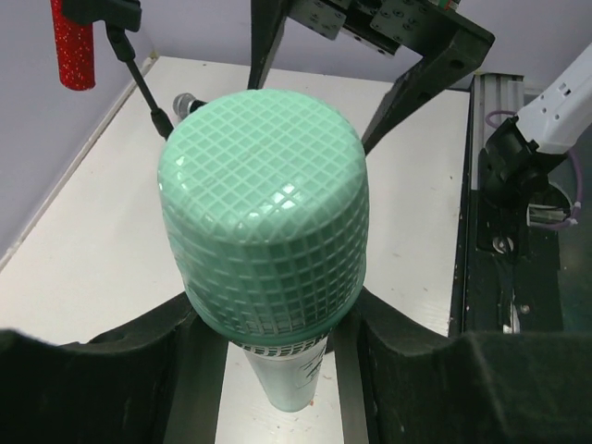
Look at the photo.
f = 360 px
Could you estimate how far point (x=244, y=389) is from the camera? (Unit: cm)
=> Around 47.2 centimetres.
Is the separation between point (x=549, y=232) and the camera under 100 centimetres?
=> Yes
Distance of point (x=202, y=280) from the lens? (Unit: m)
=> Roughly 0.072 metres.
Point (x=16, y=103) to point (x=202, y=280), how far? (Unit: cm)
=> Somewhere around 72.0 centimetres.
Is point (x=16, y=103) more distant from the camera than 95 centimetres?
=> No
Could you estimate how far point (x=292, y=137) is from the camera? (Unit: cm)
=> Estimated at 6.8 centimetres.
